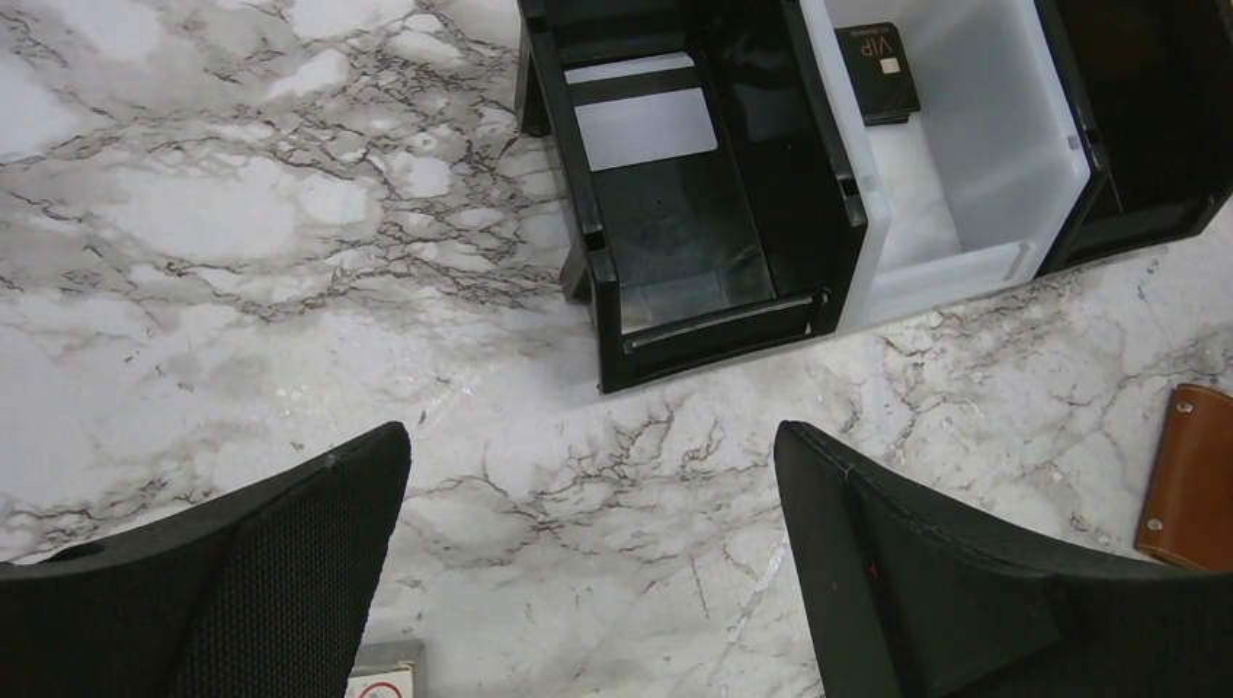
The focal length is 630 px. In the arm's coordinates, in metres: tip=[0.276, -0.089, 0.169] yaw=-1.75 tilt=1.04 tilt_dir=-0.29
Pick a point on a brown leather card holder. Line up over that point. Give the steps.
Brown leather card holder: pixel (1184, 537)
Going straight down, the gripper lands at: (540, 446)
Gap right in the picture ≈ 0.359 m
Gap up in the picture ≈ -0.052 m
Picture right, in the arm's axes = (cos(yaw), sin(yaw)) = (cos(-1.75), sin(-1.75)) = (-0.178, -0.984)
Picture up, in the arm's axes = (-sin(yaw), cos(yaw)) = (0.984, -0.178)
Move = gap right × picture right + gap up × picture up = 0.359 × (-0.178, -0.984) + (-0.052) × (0.984, -0.178) = (-0.115, -0.344) m
Goal = tip + move = (0.276, -0.089) + (-0.115, -0.344) = (0.161, -0.433) m
Distance to move = √((-0.115)² + (-0.344)²) = 0.363 m
Lined up before moving (within 0.02 m)? 0.363 ≥ 0.02, so no
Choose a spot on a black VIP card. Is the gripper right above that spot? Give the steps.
Black VIP card: pixel (871, 44)
Going straight down, the gripper lands at: (540, 446)
Gap right in the picture ≈ 0.182 m
Gap up in the picture ≈ 0.227 m
Picture right, in the arm's axes = (cos(yaw), sin(yaw)) = (cos(-1.75), sin(-1.75)) = (-0.178, -0.984)
Picture up, in the arm's axes = (-sin(yaw), cos(yaw)) = (0.984, -0.178)
Move = gap right × picture right + gap up × picture up = 0.182 × (-0.178, -0.984) + 0.227 × (0.984, -0.178) = (0.191, -0.219) m
Goal = tip + move = (0.276, -0.089) + (0.191, -0.219) = (0.467, -0.308) m
Distance to move = √(0.191² + (-0.219)²) = 0.291 m
Lined up (within 0.02 m)? 0.291 ≥ 0.02, so no
